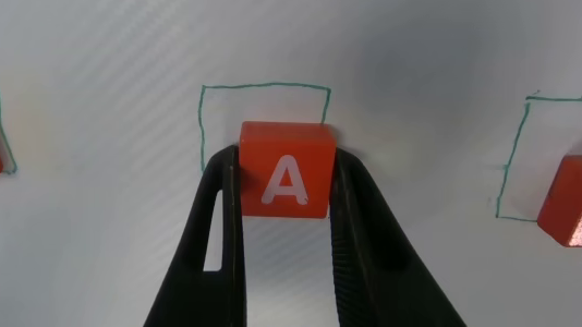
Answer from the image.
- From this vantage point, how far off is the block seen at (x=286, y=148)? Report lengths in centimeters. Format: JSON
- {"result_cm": 10.8}
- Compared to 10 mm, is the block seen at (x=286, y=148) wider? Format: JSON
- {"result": true}
